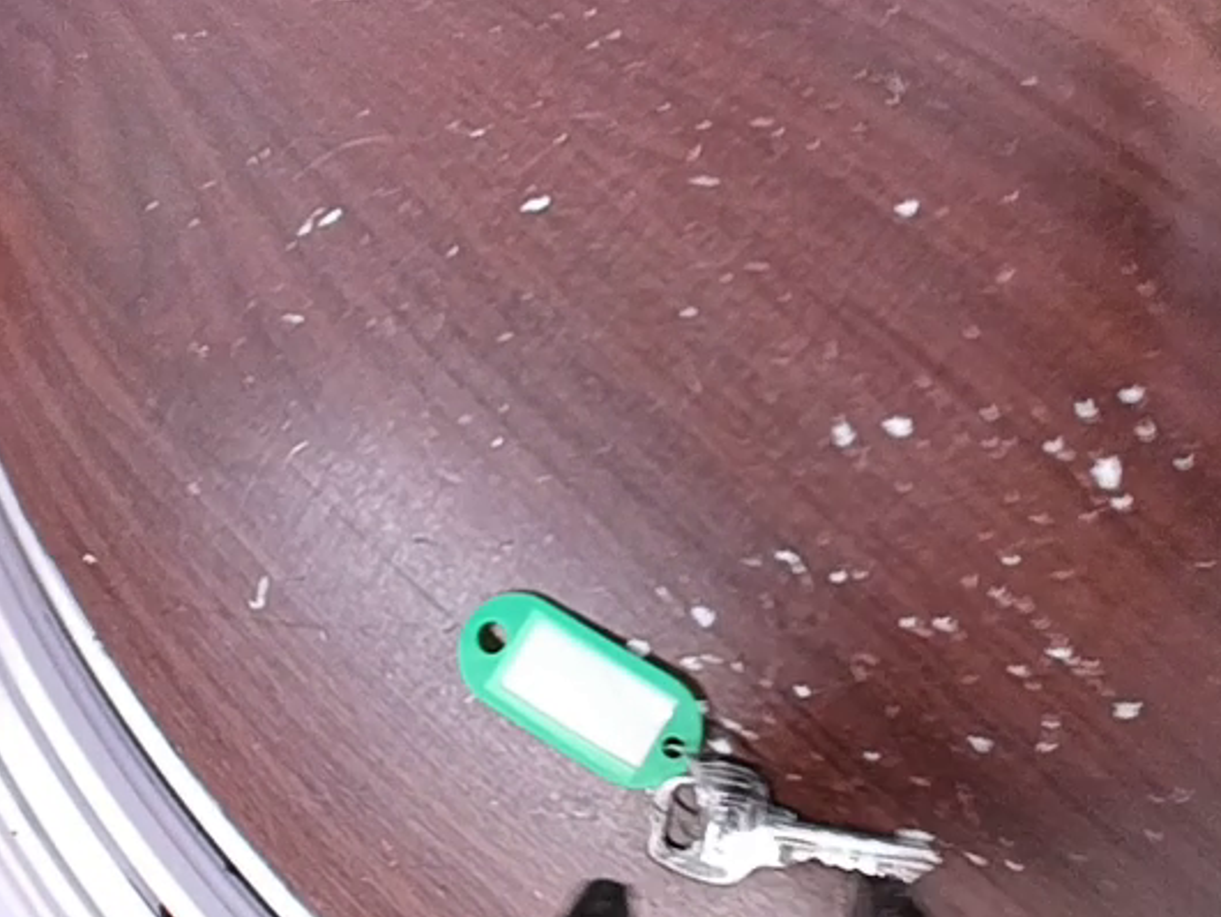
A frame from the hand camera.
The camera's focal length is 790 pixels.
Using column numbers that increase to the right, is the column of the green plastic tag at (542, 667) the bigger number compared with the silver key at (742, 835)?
no

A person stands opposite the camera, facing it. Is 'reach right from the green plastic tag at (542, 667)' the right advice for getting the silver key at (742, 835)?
no

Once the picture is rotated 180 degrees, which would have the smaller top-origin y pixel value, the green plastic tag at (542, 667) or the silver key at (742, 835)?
the silver key

